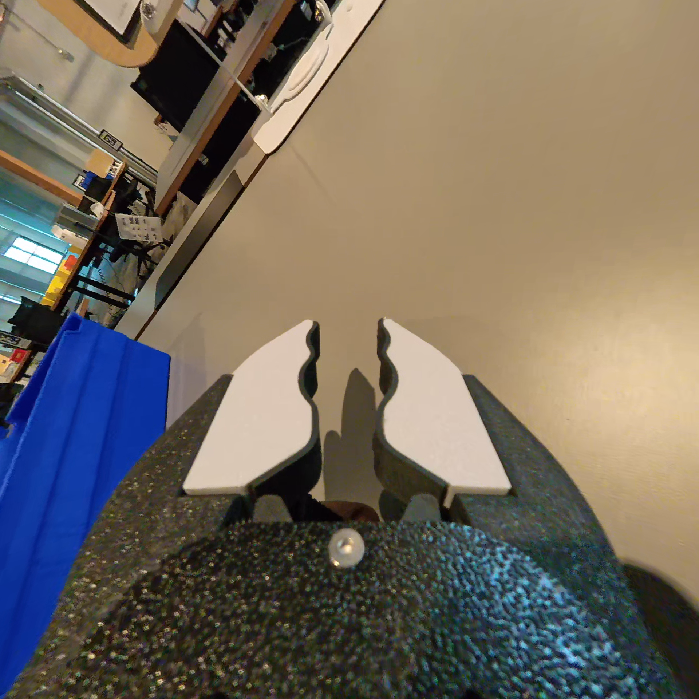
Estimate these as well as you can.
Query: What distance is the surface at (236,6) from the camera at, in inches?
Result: Maybe 102.2 in.
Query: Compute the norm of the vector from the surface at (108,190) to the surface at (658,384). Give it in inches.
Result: The distance is about 229.1 in.
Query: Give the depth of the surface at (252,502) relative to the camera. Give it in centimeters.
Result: Approximately 6.3 cm.
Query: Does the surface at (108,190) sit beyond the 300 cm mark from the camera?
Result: Yes
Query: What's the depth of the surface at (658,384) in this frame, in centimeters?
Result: That's 9.3 cm.
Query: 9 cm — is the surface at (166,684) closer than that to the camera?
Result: Yes
